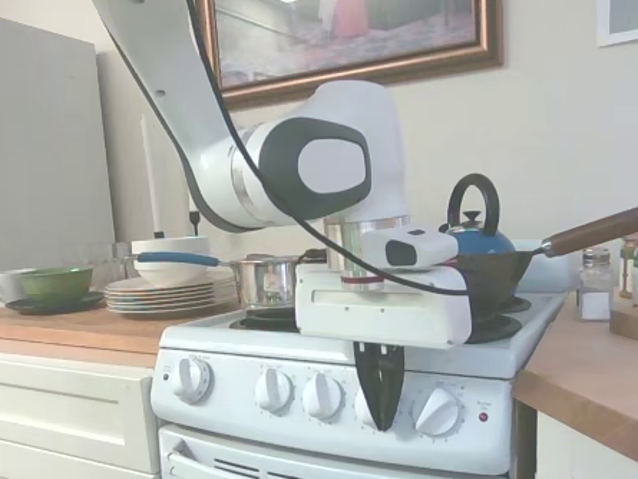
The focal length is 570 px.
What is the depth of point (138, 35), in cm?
46.5
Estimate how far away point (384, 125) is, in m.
0.526
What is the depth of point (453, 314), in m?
0.513
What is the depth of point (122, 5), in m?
0.432
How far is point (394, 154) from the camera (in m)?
0.535
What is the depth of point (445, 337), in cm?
51.8
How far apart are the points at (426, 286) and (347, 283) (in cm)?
8.5
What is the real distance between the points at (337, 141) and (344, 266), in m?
0.124
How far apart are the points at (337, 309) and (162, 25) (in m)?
0.307
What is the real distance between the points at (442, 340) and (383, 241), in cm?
10.6
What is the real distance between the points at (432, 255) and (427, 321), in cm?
6.4
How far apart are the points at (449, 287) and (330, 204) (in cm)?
13.2
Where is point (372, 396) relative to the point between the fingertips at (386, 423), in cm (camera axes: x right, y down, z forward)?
-1.6, -3.1, -0.9
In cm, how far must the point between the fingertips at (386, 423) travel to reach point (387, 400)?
3.6
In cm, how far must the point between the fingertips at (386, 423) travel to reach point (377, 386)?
4.7
